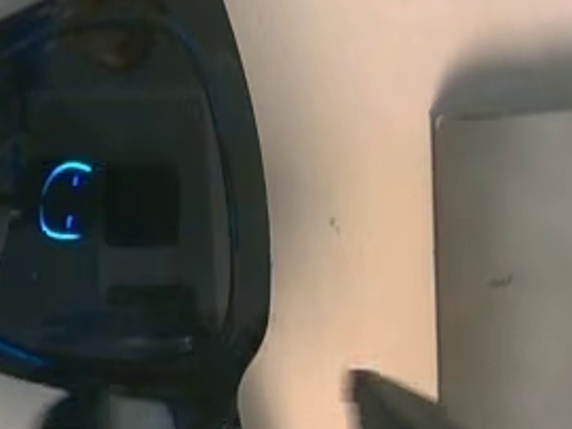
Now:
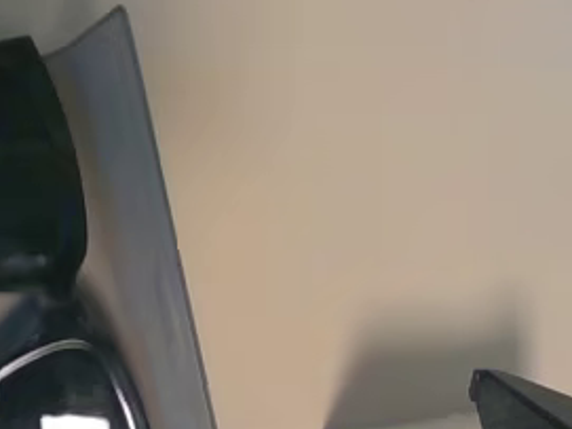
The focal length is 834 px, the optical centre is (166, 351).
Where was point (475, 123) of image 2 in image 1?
out of view
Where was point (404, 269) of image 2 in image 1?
out of view
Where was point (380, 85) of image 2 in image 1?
out of view
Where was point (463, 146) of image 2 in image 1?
out of view
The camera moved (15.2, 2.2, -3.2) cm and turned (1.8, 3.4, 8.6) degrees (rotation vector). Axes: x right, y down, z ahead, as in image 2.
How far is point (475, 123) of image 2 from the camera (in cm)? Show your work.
In image 1: out of view, so can't triangulate
Estimated depth ≈ 34.4 cm
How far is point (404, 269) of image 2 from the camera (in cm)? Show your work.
In image 1: out of view, so can't triangulate
Estimated depth ≈ 32.8 cm
